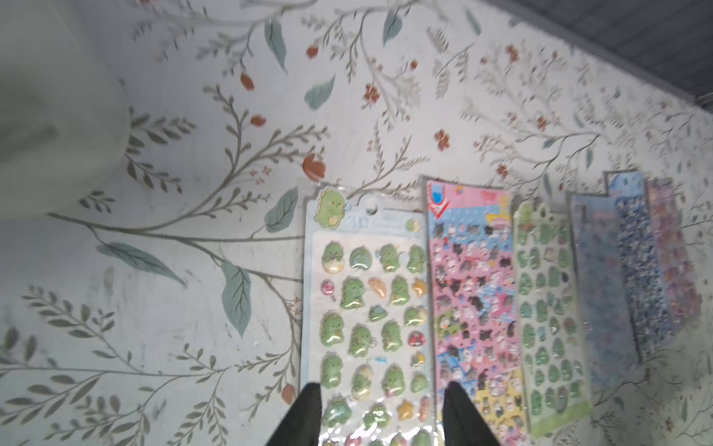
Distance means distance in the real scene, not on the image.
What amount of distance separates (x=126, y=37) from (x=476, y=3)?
0.957ft

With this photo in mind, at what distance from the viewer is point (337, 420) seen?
185 mm

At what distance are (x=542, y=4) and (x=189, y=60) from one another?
0.41 meters

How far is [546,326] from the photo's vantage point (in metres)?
0.27

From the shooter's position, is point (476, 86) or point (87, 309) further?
point (476, 86)

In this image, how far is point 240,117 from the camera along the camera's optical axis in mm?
188

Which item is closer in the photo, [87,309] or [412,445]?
[87,309]

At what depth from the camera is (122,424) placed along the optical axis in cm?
14.7

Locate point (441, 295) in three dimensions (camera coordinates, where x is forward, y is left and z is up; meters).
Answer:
(0.228, -0.068, -0.053)

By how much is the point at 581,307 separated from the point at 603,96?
0.878ft

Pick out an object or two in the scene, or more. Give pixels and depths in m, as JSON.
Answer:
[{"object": "laid-out green sheet", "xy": [370, 295], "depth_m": 0.206}]

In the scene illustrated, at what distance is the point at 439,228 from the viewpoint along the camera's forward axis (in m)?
0.23

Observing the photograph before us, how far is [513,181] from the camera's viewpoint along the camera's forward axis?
0.920 ft

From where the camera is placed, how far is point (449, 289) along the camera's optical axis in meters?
0.23

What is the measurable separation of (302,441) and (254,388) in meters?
0.11

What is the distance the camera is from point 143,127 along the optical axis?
0.17 meters

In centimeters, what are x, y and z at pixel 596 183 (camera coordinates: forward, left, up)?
(34.1, -29.2, 4.5)

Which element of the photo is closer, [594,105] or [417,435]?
[417,435]
